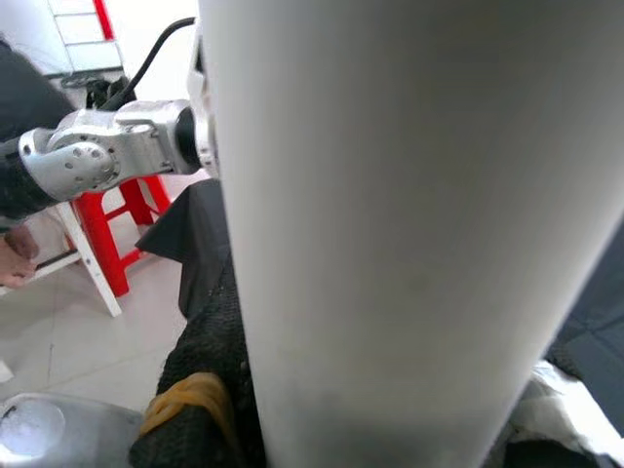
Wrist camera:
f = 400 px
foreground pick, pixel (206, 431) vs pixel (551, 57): pixel (551, 57)
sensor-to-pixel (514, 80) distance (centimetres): 4.1
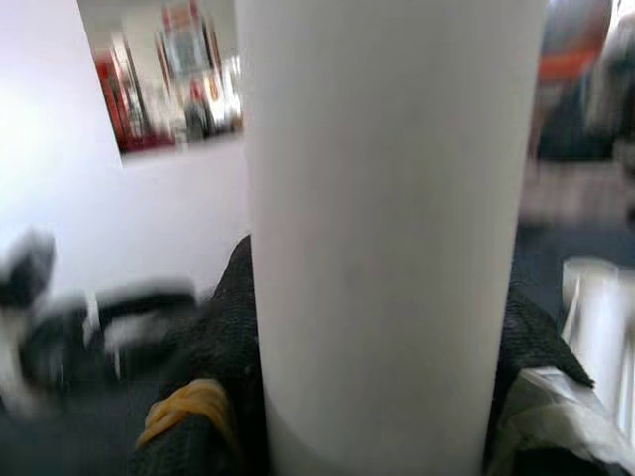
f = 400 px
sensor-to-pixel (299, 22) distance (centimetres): 4.9
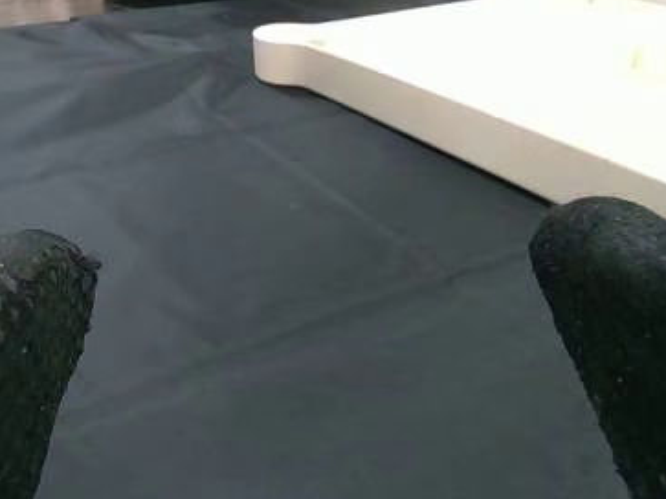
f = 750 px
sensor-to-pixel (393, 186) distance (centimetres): 41.3
